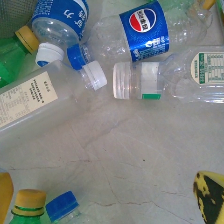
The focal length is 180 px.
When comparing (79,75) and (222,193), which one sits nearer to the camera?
(222,193)

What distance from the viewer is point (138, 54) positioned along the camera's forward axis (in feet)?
0.672

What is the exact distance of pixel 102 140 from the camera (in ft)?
0.729

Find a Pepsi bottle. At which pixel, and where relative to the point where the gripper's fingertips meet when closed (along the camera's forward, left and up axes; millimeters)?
[143, 27], offset (96, -37, 122)

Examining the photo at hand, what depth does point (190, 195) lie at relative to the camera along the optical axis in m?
0.202

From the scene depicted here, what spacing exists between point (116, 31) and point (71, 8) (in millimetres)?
62

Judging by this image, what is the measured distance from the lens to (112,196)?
0.678 ft

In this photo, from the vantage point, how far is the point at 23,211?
0.557 ft

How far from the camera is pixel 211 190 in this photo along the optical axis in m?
0.082

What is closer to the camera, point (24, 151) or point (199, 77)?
point (199, 77)

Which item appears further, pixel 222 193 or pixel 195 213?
pixel 195 213

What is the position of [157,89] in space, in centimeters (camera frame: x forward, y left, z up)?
(18.8, -4.6, 2.3)

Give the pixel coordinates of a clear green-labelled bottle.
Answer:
[185, 74]

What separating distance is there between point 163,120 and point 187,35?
9.5cm

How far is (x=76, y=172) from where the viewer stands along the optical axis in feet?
0.708

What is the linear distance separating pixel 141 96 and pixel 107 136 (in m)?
0.065

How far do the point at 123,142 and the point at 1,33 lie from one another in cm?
21.1

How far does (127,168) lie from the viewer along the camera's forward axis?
213 mm

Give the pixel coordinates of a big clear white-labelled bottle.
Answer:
(4, 112)

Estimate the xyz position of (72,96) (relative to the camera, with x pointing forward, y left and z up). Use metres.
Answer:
(0.182, 0.040, 0.016)
